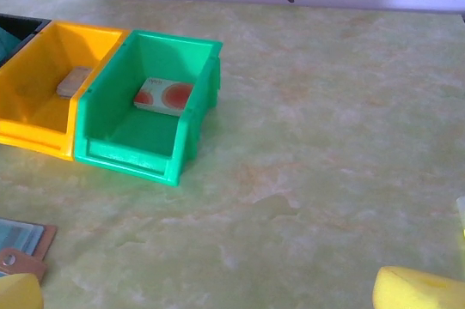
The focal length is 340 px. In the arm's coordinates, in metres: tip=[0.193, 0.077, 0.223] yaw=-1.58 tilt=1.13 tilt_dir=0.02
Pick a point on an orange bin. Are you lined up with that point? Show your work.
Orange bin: at (29, 82)
Spot straight below the gripper: below the picture
Error right in the picture ~ -0.229 m
Error up in the picture ~ 0.313 m
Picture right, in the arm's axes = (cos(yaw), sin(yaw)) = (cos(-1.58), sin(-1.58)) = (-0.009, -1.000)
Picture up, in the arm's axes = (-sin(yaw), cos(yaw)) = (1.000, -0.009)
Move = error right * picture right + error up * picture up = -0.229 * (-0.009, -1.000) + 0.313 * (1.000, -0.009) = (0.315, 0.226) m
New position = tip + move = (0.193, 0.077) + (0.315, 0.226) = (0.508, 0.303) m
Distance to move = sqrt(0.315**2 + 0.226**2) = 0.388 m
Lined up (within 0.02 m)? 0.388 >= 0.02, so no
